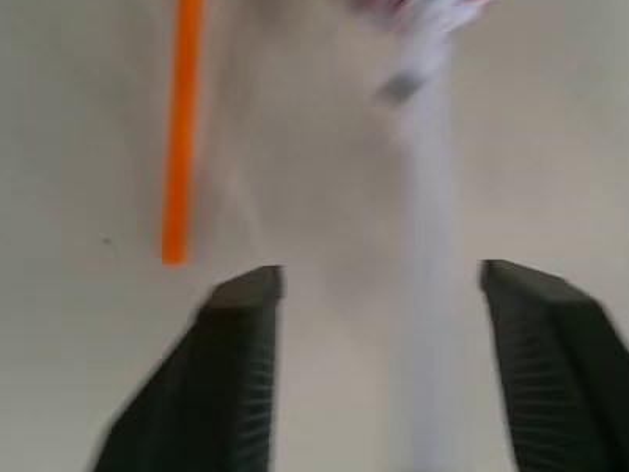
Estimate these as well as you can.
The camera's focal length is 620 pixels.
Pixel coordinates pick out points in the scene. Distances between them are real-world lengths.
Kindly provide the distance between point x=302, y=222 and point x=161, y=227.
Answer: That's roughly 2.7 cm.
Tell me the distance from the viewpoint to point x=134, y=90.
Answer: Close to 11.7 cm.
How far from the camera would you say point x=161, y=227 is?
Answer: 12.2 cm from the camera.
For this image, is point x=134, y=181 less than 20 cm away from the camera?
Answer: Yes
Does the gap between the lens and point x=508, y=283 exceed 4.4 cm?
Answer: Yes
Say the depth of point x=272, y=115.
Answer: Around 12.0 cm.
